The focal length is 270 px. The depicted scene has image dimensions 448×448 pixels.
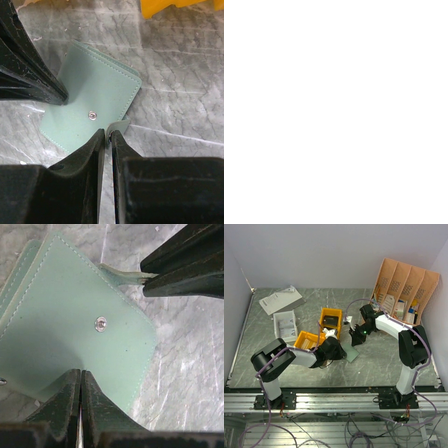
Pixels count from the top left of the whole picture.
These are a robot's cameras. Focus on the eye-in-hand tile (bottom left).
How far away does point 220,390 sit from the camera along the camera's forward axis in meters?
0.31

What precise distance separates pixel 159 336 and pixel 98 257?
3.38 inches

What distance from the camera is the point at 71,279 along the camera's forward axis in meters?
0.14

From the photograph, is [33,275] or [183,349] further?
[183,349]

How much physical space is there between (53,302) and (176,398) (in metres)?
0.16

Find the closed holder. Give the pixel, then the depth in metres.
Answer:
(64, 328), 0.139 metres

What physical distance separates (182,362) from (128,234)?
12.5 centimetres

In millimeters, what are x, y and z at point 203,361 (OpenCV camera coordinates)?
(90, 26, 278)

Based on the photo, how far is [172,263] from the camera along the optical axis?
0.426 feet

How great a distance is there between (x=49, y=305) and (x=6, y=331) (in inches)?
0.96

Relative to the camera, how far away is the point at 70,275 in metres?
0.14

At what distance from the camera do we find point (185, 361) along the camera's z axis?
0.26m

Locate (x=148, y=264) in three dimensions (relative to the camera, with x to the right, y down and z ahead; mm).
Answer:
(18, -35, 137)

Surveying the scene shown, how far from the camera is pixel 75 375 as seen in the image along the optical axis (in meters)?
0.13

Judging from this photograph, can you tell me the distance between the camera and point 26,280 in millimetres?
122

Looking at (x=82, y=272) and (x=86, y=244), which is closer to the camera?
(x=82, y=272)

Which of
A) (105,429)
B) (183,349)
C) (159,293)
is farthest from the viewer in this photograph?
(183,349)

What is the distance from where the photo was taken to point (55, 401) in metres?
0.10
